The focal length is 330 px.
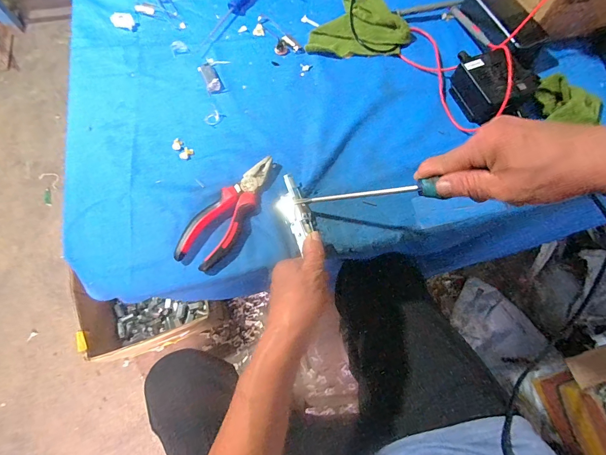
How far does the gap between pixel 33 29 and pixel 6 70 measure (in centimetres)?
21.9

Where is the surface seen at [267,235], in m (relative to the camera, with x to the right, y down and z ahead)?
(-0.043, 0.008, 0.403)

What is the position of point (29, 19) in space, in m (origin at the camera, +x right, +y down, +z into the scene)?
(-1.173, -0.894, 1.393)

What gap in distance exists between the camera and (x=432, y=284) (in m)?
0.98

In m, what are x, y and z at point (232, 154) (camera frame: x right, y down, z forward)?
(-0.094, -0.098, 0.440)

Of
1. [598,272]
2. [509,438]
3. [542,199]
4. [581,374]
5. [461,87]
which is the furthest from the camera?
[598,272]

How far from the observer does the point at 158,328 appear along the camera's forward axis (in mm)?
944

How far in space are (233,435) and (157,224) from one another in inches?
9.81

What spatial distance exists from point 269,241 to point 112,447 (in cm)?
87.6

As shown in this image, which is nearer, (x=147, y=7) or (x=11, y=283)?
(x=147, y=7)

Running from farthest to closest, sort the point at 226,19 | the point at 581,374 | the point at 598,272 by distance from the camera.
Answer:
the point at 598,272 → the point at 581,374 → the point at 226,19

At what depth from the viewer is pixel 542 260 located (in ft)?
2.92

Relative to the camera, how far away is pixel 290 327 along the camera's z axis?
0.31 metres

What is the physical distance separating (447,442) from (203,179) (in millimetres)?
431

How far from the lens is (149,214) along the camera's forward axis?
1.360 ft

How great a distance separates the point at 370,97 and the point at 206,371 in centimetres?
51.2

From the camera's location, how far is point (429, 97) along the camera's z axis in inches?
17.88

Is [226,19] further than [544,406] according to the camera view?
No

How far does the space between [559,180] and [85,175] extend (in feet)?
1.65

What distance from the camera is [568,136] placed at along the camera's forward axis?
0.743 ft

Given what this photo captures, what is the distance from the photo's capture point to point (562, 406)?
0.79m

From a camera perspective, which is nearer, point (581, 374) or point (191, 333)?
point (581, 374)

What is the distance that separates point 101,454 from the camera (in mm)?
897
